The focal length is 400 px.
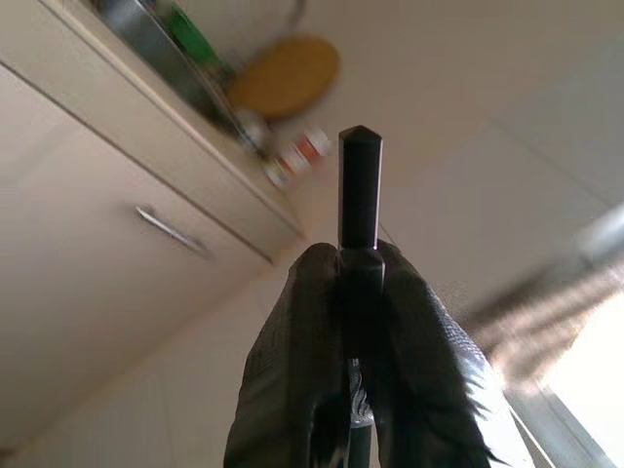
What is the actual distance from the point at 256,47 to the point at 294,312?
104.5 centimetres

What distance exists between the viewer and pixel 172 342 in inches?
30.50

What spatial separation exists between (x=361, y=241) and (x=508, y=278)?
0.487 meters

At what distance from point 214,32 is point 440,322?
1.020m

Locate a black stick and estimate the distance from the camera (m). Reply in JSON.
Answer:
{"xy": [359, 186], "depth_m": 0.079}

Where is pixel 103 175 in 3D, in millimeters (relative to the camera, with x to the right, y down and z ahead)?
(-255, -66, 484)

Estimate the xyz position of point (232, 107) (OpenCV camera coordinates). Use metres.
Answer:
(-0.175, -0.271, 0.879)

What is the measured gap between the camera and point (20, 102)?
0.399 meters

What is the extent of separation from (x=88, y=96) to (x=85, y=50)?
0.048 meters

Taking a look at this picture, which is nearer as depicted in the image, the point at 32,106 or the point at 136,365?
the point at 32,106

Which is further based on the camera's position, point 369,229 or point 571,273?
point 571,273

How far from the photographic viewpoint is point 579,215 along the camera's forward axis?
0.502 meters

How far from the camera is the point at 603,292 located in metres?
0.473

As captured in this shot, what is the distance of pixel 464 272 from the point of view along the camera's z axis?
0.530 metres

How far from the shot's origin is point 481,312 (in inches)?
19.00

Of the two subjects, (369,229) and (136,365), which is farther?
(136,365)

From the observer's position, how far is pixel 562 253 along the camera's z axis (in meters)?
0.492

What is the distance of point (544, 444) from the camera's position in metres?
0.461
